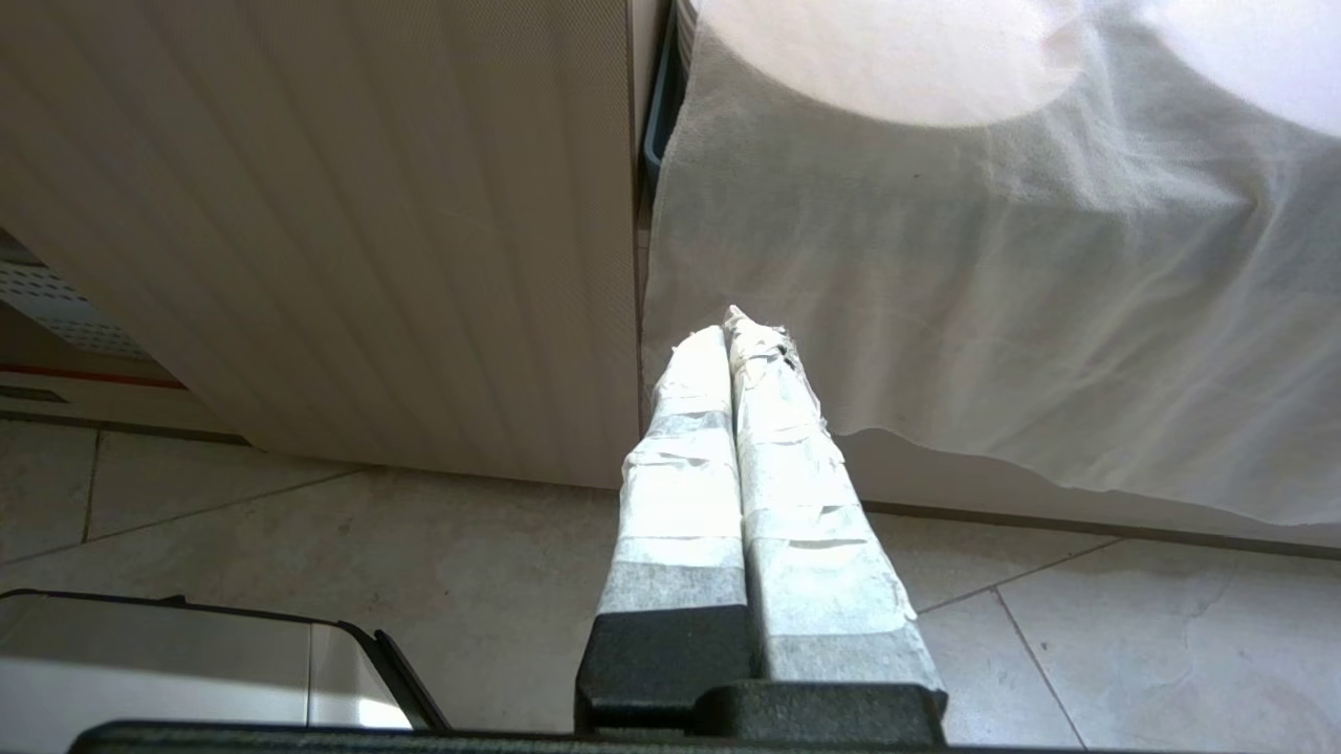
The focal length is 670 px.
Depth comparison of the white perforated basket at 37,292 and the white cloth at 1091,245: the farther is the white perforated basket.
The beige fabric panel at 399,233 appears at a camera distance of 39 cm.
